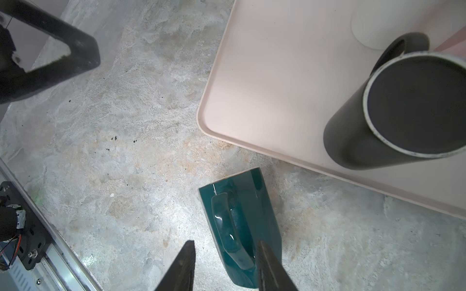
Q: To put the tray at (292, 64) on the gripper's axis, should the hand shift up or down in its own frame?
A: The gripper should go up.
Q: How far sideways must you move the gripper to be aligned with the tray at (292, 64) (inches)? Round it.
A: 4 in to the right, more or less.
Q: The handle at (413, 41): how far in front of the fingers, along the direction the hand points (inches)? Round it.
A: It's 4 in.
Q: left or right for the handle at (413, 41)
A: Right!
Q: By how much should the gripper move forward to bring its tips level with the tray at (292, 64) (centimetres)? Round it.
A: 23 cm ahead.
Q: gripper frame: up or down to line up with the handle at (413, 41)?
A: It's up.
